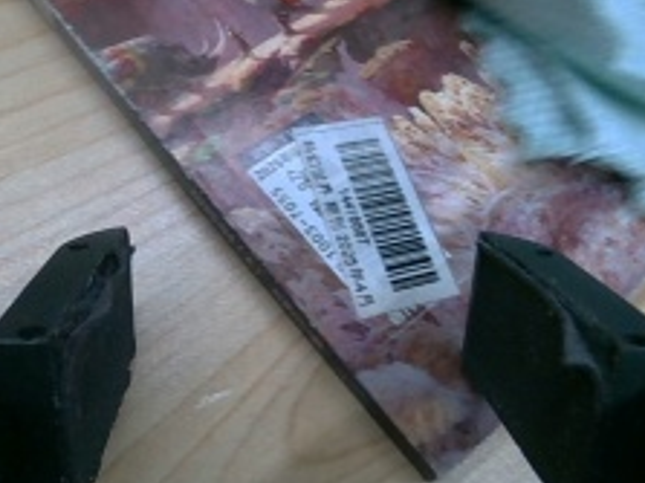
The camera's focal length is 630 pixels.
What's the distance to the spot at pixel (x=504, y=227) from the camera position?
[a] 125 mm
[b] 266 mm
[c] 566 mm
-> [a] 125 mm
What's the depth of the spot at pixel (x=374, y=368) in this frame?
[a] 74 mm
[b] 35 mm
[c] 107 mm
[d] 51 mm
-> [c] 107 mm
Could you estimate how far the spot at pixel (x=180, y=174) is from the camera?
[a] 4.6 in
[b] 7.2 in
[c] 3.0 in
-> [a] 4.6 in
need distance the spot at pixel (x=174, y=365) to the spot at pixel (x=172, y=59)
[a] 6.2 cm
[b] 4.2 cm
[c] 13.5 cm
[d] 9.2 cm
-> [a] 6.2 cm
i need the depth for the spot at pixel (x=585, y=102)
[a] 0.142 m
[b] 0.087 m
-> [a] 0.142 m
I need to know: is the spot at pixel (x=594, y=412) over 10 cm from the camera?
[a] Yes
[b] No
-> [b] No
